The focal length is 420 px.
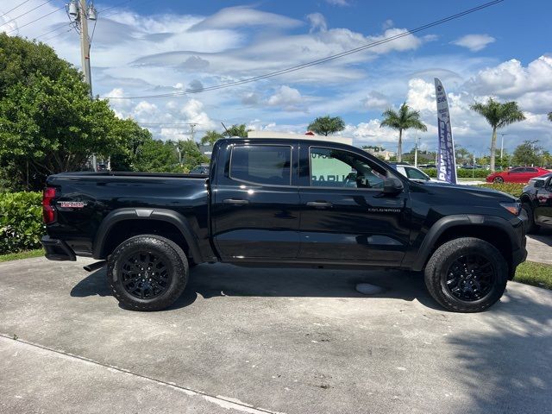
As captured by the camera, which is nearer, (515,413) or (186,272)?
(515,413)

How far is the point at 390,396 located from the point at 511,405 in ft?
2.73

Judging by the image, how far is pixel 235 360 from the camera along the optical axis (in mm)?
3510

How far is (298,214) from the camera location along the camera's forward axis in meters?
4.44

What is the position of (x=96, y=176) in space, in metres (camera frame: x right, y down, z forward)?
(-1.96, -0.33, 4.61)

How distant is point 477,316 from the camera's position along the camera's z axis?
4562 millimetres

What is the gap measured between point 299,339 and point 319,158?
1.95m

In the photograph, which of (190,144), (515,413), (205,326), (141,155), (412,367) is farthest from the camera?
(190,144)

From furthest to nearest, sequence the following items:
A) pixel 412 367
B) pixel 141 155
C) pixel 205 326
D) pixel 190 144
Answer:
pixel 190 144 > pixel 141 155 > pixel 205 326 > pixel 412 367

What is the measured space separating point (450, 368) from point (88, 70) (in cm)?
1596

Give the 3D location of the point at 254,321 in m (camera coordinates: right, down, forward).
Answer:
(-0.23, 1.17, 4.33)

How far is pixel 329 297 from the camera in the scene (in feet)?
16.6

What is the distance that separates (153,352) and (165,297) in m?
0.90

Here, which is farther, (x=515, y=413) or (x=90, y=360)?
(x=90, y=360)

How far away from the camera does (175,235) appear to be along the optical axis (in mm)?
4723

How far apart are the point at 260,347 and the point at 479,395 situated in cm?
176

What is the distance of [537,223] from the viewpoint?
29.4ft

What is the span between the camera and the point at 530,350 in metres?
3.81

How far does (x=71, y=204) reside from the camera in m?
4.45

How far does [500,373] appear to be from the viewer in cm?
339

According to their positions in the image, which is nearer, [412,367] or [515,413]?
[515,413]

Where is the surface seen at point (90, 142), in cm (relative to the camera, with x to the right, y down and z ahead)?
(-553, -192, 1264)

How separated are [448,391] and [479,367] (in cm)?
54
